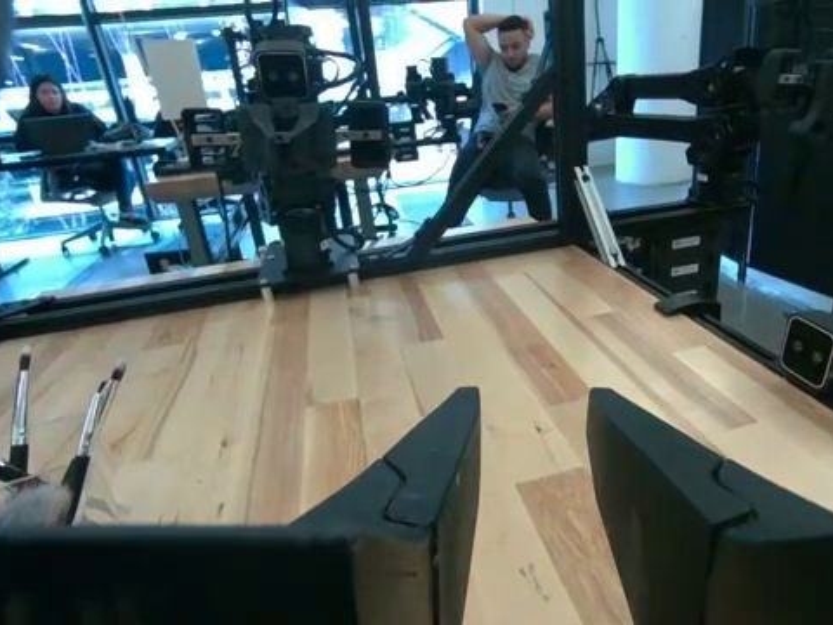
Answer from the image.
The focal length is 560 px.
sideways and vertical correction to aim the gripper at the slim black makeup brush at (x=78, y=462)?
left 0.212 m, down 0.105 m

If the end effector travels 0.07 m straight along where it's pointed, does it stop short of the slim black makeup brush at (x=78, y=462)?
yes

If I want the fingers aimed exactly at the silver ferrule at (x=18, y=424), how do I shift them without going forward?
left 0.278 m, down 0.110 m

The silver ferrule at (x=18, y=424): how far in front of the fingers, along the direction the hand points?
0.181 m

